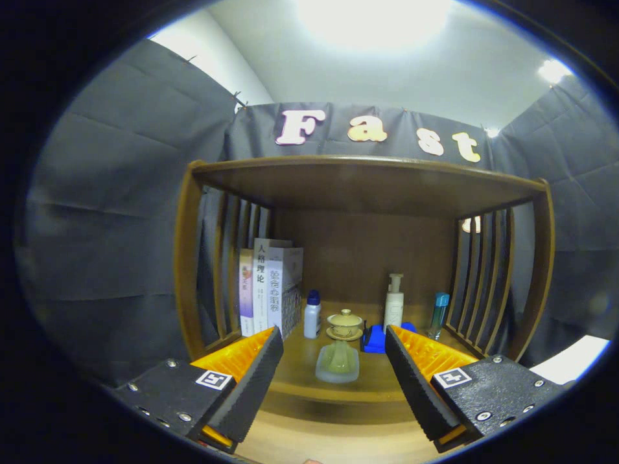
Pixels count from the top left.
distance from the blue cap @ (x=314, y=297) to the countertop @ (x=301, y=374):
0.198 m
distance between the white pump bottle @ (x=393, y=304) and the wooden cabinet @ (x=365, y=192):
0.303 m
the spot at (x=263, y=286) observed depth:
0.422 m
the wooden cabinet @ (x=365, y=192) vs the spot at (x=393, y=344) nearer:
the spot at (x=393, y=344)
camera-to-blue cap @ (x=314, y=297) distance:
0.448 m
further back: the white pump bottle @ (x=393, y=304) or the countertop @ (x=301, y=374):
the white pump bottle
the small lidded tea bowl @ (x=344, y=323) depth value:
0.424 m
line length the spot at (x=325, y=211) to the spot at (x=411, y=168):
0.368 m
